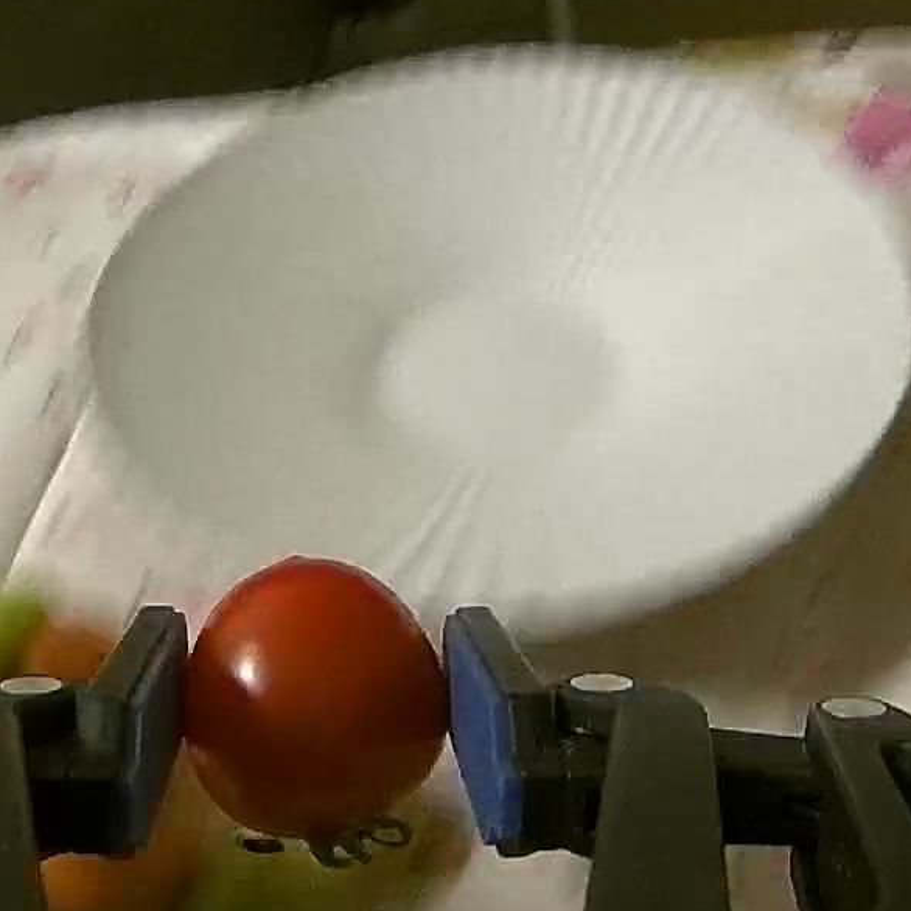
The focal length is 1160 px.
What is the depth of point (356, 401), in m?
0.31
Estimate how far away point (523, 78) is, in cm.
35.6
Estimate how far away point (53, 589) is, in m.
0.29
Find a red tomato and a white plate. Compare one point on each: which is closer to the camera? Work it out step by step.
Red tomato: pixel (308, 673), depth ≈ 13.0 cm
White plate: pixel (541, 338), depth ≈ 32.0 cm
Depths: 13.0 < 32.0
Answer: red tomato
